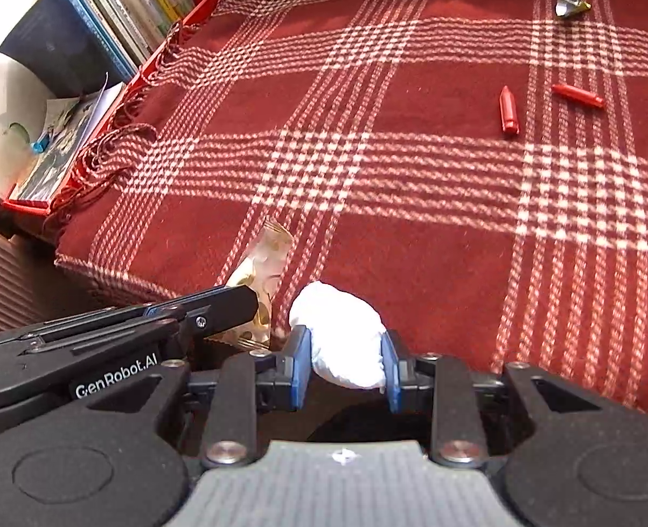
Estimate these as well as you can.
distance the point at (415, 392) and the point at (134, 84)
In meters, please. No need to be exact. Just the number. 0.56
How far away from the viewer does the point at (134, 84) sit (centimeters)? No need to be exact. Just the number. 48
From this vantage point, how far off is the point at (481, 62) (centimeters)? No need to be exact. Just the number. 29
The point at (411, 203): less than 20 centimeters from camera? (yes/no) No
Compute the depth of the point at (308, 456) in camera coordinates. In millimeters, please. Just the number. 59
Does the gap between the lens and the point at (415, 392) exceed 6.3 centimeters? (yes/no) Yes
